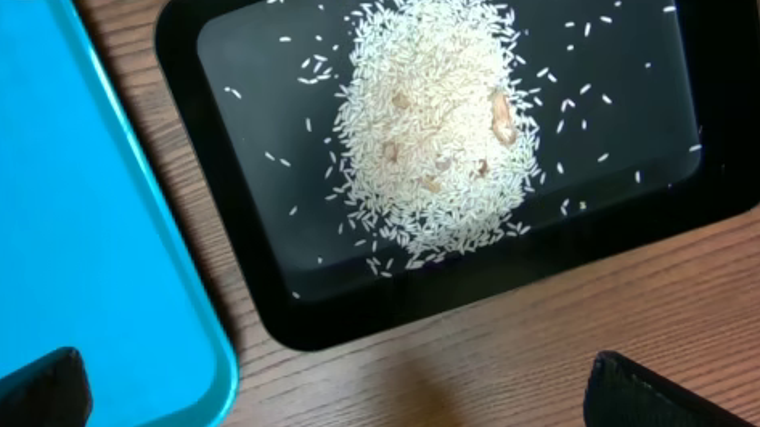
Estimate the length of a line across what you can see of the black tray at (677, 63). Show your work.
Actual span ≈ 28.1 cm
Edge pixels: (210, 181), (756, 1)
Apparent span = √((756 − 210)² + (181 − 1)²) = 575 px
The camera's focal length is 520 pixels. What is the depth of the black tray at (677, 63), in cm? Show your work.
Distance = focal length × actual span ÷ apparent span = 520 × 28.1 ÷ 575 = 25.4 cm
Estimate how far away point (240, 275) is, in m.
0.298
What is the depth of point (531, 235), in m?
0.296
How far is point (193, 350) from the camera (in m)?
0.306
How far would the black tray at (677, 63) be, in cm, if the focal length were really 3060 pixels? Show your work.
Distance = focal length × actual span ÷ apparent span = 3060 × 28.1 ÷ 575 = 149.5 cm
